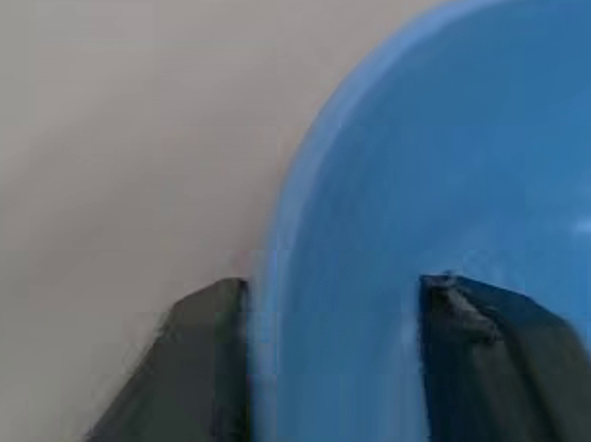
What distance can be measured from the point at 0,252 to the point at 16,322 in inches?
0.55

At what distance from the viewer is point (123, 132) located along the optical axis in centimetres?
15.4

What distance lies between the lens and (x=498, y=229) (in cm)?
12.7

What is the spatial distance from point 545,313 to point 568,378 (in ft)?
0.037

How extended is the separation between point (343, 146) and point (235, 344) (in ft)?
0.099

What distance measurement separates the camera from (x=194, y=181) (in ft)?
0.502

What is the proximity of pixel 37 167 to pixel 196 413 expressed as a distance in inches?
3.66

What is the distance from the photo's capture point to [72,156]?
5.87 inches

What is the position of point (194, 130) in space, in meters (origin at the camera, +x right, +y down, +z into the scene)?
(-0.021, -0.019, 0.159)

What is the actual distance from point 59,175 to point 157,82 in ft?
0.101

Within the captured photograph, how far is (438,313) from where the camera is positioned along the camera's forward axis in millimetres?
86

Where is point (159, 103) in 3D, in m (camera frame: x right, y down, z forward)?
(-0.029, -0.025, 0.160)

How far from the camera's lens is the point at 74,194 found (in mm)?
145

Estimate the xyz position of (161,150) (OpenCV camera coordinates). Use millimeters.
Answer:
(-27, -14, 154)

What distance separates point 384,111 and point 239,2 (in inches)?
3.48

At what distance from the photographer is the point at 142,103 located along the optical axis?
15.9 cm

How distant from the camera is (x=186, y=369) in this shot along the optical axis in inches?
2.84

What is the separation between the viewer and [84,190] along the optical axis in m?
0.146
